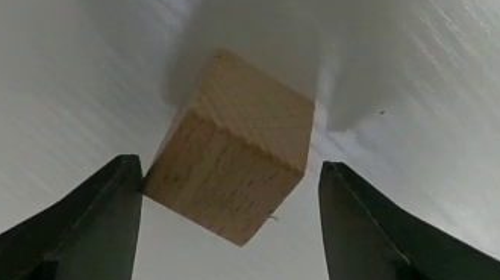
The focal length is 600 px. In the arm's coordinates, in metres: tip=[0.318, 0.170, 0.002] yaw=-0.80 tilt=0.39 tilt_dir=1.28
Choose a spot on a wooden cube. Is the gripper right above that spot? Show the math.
Wooden cube: at (231, 162)
Spot straight below the gripper: (225, 174)
Gap right in the picture ≈ 0.004 m
Gap up in the picture ≈ 0.013 m
Picture right, in the arm's axes = (cos(yaw), sin(yaw)) = (cos(-0.80), sin(-0.80)) = (0.697, -0.717)
Picture up, in the arm's axes = (-sin(yaw), cos(yaw)) = (0.717, 0.697)
Move = gap right × picture right + gap up × picture up = 0.004 × (0.697, -0.717) + 0.013 × (0.717, 0.697) = (0.012, 0.006) m
Goal = tip + move = (0.318, 0.170) + (0.012, 0.006) = (0.330, 0.176) m
Length of the move = √(0.012² + 0.006²) = 0.013 m
Lined up (within 0.02 m)? 0.013 < 0.02, so yes
